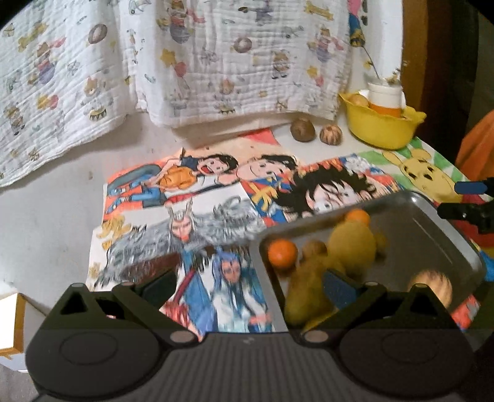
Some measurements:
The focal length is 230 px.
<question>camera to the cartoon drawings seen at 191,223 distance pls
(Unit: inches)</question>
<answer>Depth: 12.6 inches.</answer>
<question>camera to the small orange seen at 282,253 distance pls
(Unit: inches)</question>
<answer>Depth: 9.8 inches.</answer>
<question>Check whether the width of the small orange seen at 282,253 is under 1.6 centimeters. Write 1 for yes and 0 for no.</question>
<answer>0</answer>
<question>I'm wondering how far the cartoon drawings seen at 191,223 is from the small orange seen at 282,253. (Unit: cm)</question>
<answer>Roughly 14.3 centimeters in a straight line.</answer>
